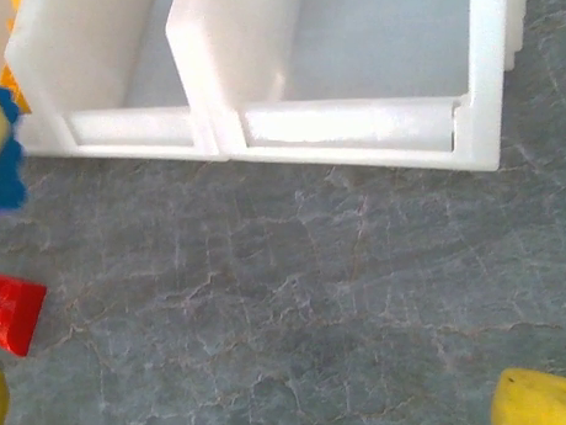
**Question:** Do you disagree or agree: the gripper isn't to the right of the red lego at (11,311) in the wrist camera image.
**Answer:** disagree

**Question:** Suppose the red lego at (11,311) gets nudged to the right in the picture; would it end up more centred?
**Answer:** yes

